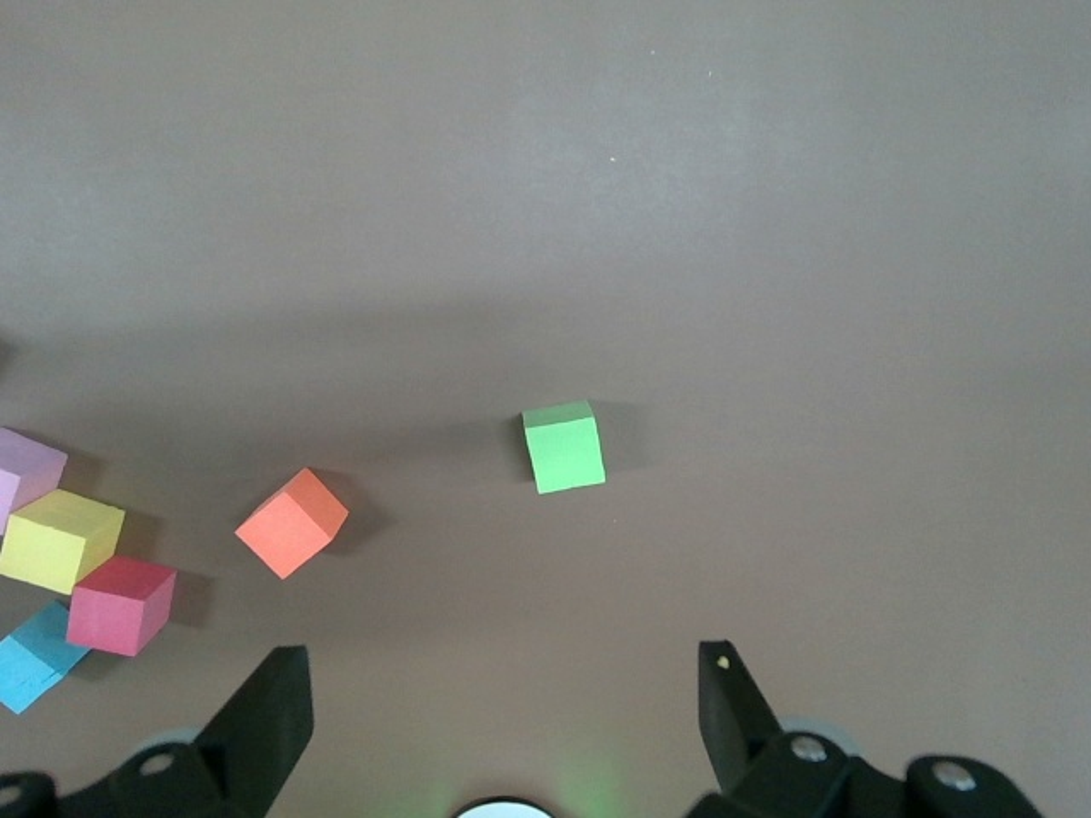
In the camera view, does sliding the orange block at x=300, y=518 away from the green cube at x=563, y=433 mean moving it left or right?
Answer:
left
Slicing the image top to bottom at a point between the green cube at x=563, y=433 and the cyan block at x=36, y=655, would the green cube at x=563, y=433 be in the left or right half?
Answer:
right
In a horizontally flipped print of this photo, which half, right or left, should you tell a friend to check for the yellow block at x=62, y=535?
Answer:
right
